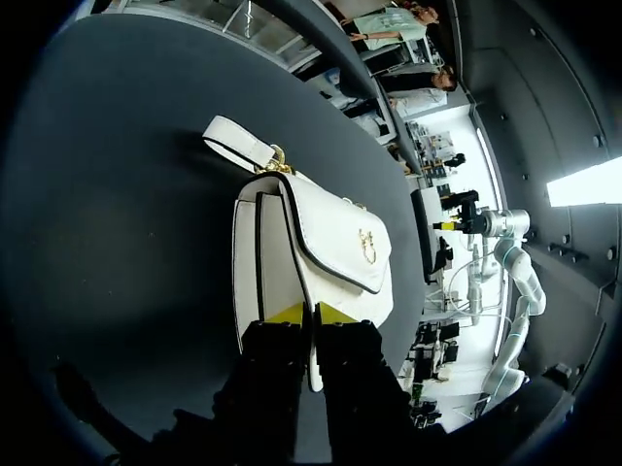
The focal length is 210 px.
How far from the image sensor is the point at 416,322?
66.7 cm

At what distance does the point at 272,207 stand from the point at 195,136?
89 mm

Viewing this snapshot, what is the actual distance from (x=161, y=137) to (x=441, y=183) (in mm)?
5708

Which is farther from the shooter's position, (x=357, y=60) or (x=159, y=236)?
(x=357, y=60)

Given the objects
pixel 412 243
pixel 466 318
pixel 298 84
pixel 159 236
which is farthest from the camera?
pixel 466 318

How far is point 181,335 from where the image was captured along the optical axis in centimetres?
10.0

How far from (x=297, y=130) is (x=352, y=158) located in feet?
0.542

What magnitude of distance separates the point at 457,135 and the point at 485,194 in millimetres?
1833

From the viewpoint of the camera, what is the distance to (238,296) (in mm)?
127

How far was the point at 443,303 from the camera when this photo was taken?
427.0 cm

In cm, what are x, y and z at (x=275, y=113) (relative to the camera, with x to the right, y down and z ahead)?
(-4.2, -14.2, 21.6)

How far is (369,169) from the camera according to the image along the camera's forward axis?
17.96 inches

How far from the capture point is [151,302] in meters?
0.091

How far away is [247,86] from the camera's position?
183 mm

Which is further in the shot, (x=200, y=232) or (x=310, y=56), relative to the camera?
(x=310, y=56)

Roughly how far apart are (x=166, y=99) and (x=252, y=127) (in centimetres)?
9.4

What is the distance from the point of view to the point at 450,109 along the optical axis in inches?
150.53

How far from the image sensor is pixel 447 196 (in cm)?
423.7

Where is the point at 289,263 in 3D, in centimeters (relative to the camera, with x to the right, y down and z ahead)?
(-1.3, 1.9, 12.2)

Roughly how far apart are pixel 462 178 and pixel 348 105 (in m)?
5.019

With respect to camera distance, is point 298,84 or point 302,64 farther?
point 302,64

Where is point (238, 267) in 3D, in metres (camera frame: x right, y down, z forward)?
(-0.049, 0.025, 0.132)

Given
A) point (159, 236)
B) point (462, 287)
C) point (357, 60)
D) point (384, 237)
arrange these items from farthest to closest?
point (462, 287), point (357, 60), point (384, 237), point (159, 236)
